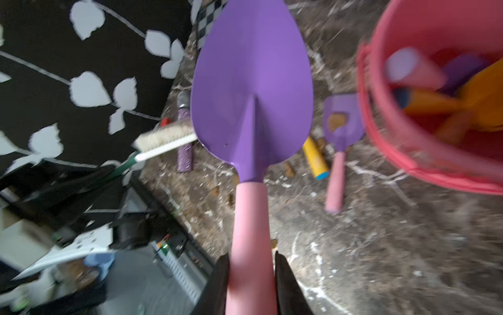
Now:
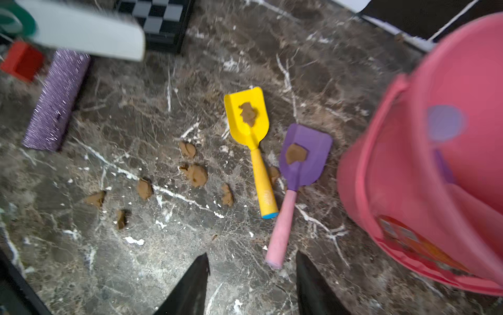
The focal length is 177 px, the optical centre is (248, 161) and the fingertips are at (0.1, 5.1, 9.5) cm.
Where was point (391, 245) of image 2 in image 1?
[426, 170]
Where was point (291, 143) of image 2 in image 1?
[330, 113]
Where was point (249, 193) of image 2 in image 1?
[305, 164]
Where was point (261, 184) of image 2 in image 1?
[310, 154]
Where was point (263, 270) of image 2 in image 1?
[329, 219]
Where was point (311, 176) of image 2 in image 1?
[356, 134]
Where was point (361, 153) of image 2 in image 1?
[362, 105]
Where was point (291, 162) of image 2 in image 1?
[335, 129]
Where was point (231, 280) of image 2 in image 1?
[305, 229]
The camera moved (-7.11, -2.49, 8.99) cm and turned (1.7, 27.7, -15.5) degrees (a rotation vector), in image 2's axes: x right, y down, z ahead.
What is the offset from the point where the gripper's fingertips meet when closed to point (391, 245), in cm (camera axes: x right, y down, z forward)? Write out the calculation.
Match in image 1: (426, 170)
Lens distortion: small
With the camera's turn undone = (426, 170) rotated by (-1.7, -27.7, 15.5) degrees = (298, 198)
Parallax in x = 298 - 391 = -93 px
Pixels from centre = 298 - 248 = 50 px
Depth = (focal length * move right - pixels from centre * move ahead) / parallax = (177 * (-7.11) - 50 * 8.99) / (-93) = (-1258.47 - 449.5) / (-93) = -1707.97 / (-93) = 18.4 cm
Right of the camera ~ 14.9 cm
Down from the camera ~ 8.1 cm
From the fingertips = (right, down, depth) - fingertips = (14.9, 8.1, 18.4) - (0.1, 5.1, 9.5) = (14.8, 3.0, 8.9) cm
Between the fingers? no
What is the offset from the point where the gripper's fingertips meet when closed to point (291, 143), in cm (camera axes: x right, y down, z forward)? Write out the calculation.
Match in image 1: (330, 113)
Lens distortion: small
With the camera's turn undone = (330, 113) rotated by (-1.7, -27.7, 15.5) degrees = (248, 133)
Parallax in x = 248 - 291 = -43 px
Pixels from centre = 248 - 248 = 0 px
Depth = (focal length * move right - pixels from centre * move ahead) / parallax = (177 * (-7.11) - 0 * 8.99) / (-43) = (-1258.47 - 0) / (-43) = -1258.47 / (-43) = 29.3 cm
Right of the camera = (x - centre x) * depth / focal length = (291 - 248) * 29.3 / 177 = 7.1 cm
Down from the camera = (y - centre y) * depth / focal length = (143 - 161) * 29.3 / 177 = -3.0 cm
From the fingertips = (right, down, depth) - fingertips = (7.1, -3.0, 29.3) - (0.1, 5.1, 9.5) = (7.0, -8.1, 19.8) cm
Between the fingers? no
